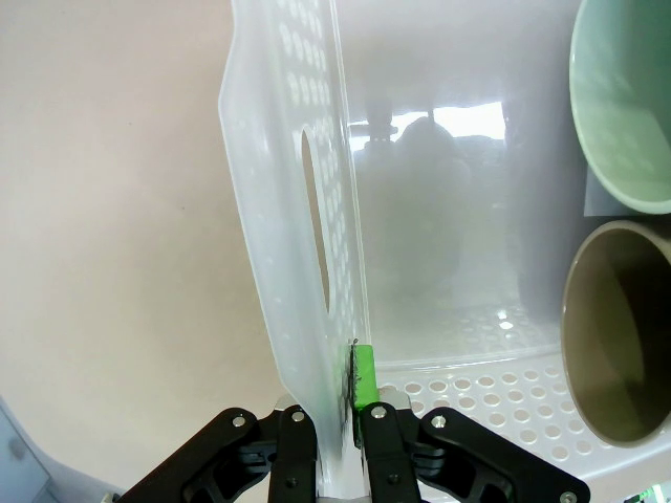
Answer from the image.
**what is distance of the point at (116,465) to the camera
A) 45.9 cm B) 20.2 cm C) 13.4 cm D) 30.5 cm**
D

**what is distance of the point at (125,141) to the camera
A) 32.5 cm B) 16.9 cm**
B

**what is distance of the point at (77,250) to the camera
A) 20.1 cm B) 31.8 cm**
A

**what is distance of the point at (481,287) to the camera
A) 5.5 cm B) 10.1 cm C) 18.4 cm**
C

**what is distance of the point at (474,208) to the camera
A) 16.8 cm B) 75.5 cm C) 27.7 cm D) 45.8 cm**
A

**what is distance of the point at (34,68) to the camera
A) 15.7 cm B) 7.5 cm**
A

**How far are the point at (558,232) and the point at (116,465) from each other?
A) 21.2 cm B) 43.0 cm**
B

**Has the point at (558,232) got more than 23 cm of space between it and the camera?
A) No B) Yes**
A

